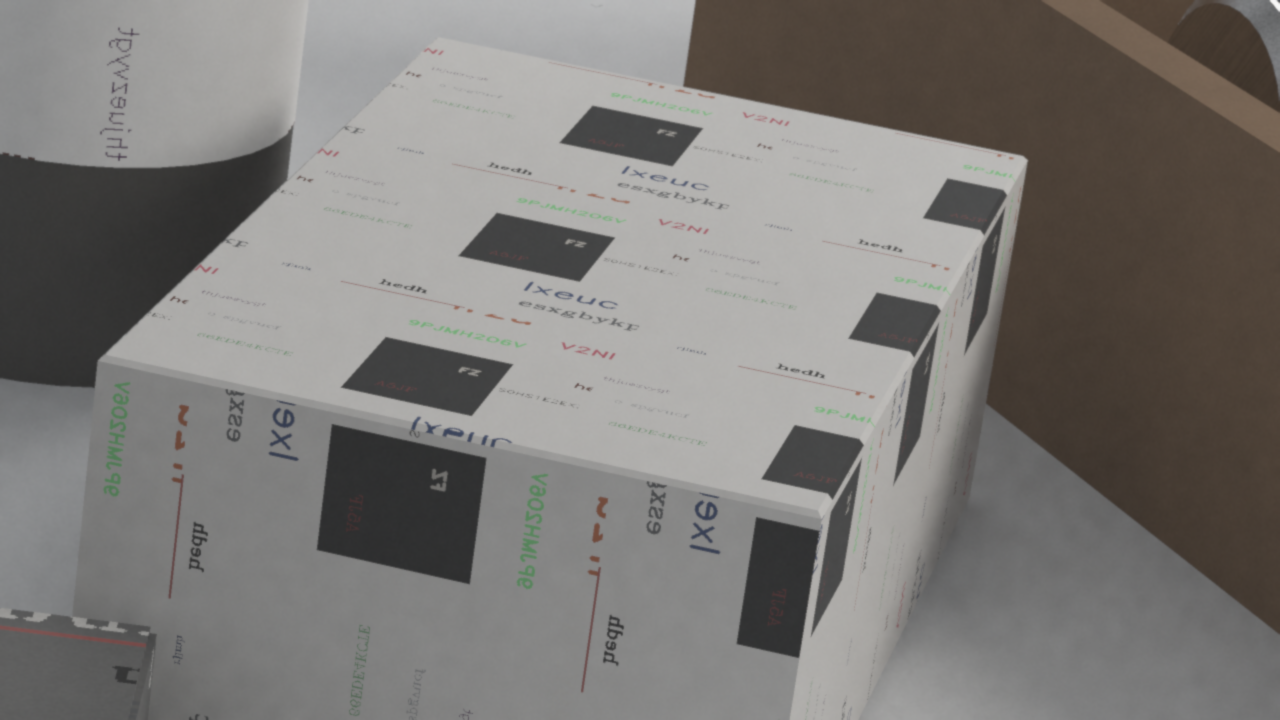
How far back from the lens is the box seen at (554, 410)? Answer: 0.678 m
Which sits closer to the camera, the surface at (734, 82) or the surface at (758, 346), in this frame? Answer: the surface at (758, 346)
delta depth the surface at (294, 159) vs the surface at (1184, 534)? Answer: 0.129 m
How much distance separates the camera from the surface at (734, 143)? Answer: 0.797 m
